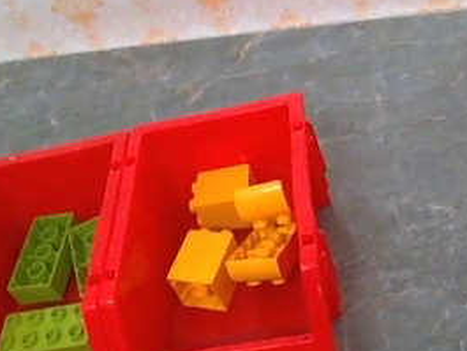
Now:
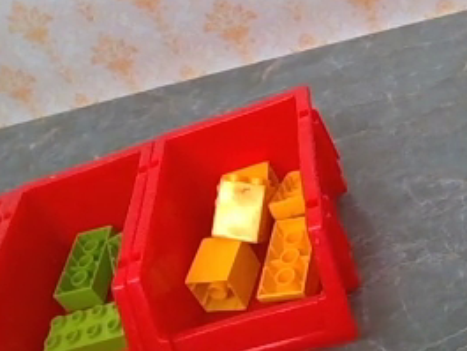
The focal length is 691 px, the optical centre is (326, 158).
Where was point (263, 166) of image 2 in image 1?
[243, 170]
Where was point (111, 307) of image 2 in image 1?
[73, 312]
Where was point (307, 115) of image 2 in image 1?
[301, 129]
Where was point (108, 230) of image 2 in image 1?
[69, 217]
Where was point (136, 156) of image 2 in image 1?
[108, 147]
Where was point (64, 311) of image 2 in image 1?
[18, 306]
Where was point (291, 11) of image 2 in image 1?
out of view
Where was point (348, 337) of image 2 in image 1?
out of view
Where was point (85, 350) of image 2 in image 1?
out of view
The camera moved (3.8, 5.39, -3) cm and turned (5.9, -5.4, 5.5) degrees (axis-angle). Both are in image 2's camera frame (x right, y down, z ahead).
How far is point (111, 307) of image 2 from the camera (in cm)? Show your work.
Same point in image 1: (73, 312)
Lens distortion: small
With the camera's turn undone = (73, 312) rotated by (-5.9, 5.4, -5.5) degrees = (157, 404)
Shift in y = 404 - 307 = 97 px
Pixels from centre = 404 - 158 = 246 px
Depth = (focal length × move down - pixels from centre × move ahead) / shift = (691 × 5.39 - 246 × (-3)) / 97 = (3724.49 - (-738)) / 97 = 4462.49 / 97 = 46.0 cm
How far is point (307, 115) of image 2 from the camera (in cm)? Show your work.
Same point in image 1: (301, 129)
Lens distortion: small
With the camera's turn undone = (301, 129) rotated by (-5.9, 5.4, -5.5) degrees = (367, 200)
Shift in y = 200 - 115 = 85 px
Pixels from centre = 200 - 158 = 42 px
Depth = (focal length × move down - pixels from centre × move ahead) / shift = (691 × 5.39 - 42 × (-3)) / 85 = (3724.49 - (-126)) / 85 = 3850.49 / 85 = 45.3 cm
